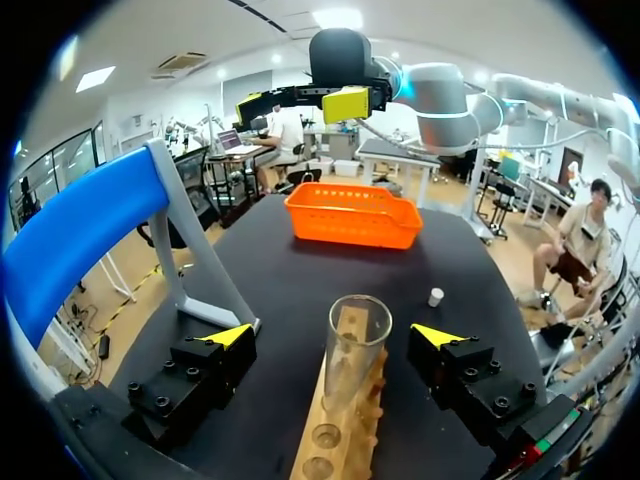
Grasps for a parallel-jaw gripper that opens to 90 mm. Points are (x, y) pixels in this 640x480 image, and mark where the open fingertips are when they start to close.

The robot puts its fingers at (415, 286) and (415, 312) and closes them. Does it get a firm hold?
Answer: No

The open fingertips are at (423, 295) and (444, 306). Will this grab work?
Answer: Yes

